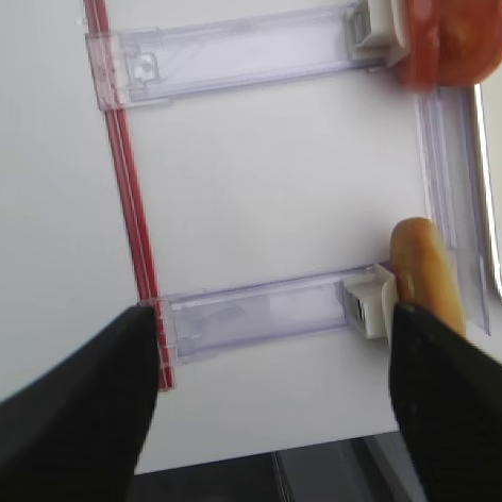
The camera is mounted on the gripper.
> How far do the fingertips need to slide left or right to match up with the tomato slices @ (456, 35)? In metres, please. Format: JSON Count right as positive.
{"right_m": 0.084}
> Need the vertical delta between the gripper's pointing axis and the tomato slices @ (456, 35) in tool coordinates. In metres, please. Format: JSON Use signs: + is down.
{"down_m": -0.062}
